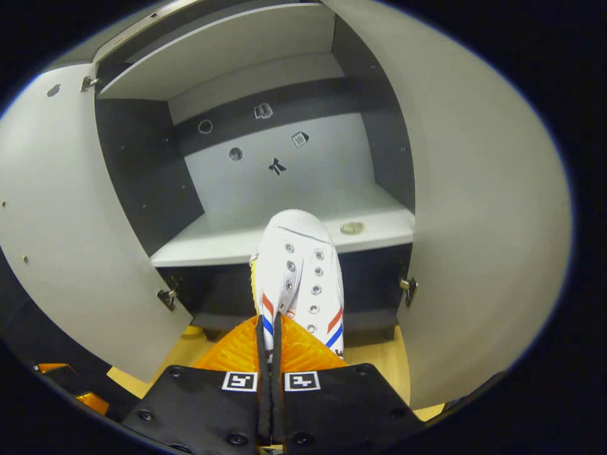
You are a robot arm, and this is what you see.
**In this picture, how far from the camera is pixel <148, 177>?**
0.336 m

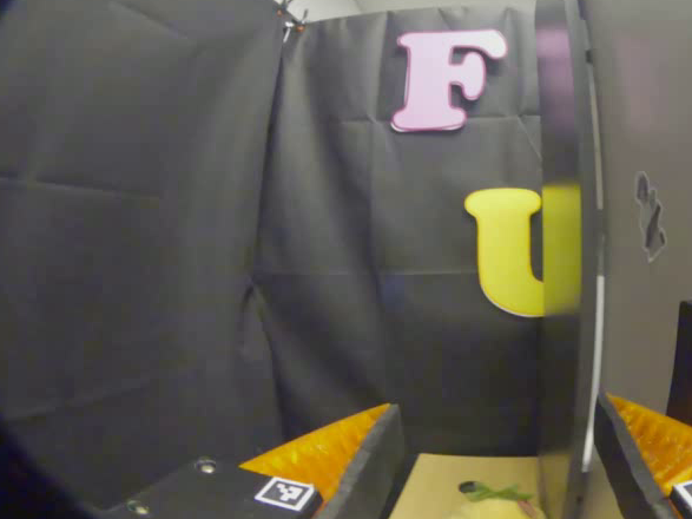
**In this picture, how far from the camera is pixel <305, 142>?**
0.965 m

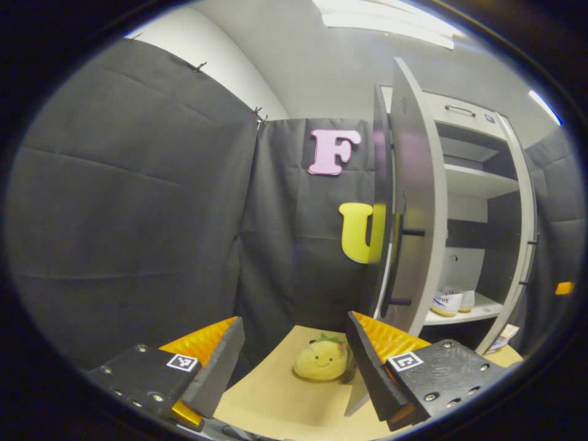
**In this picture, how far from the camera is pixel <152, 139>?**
0.526 m

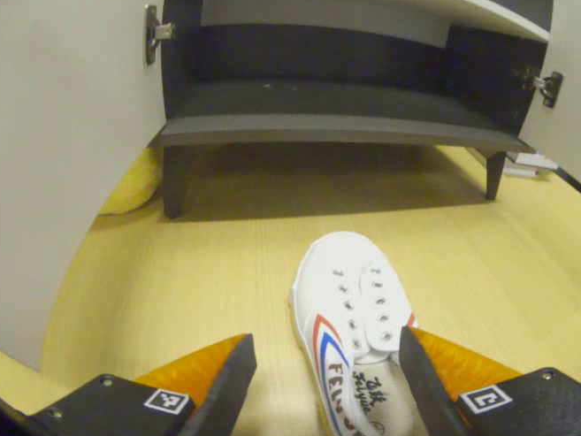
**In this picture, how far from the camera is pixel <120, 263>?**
0.263 m

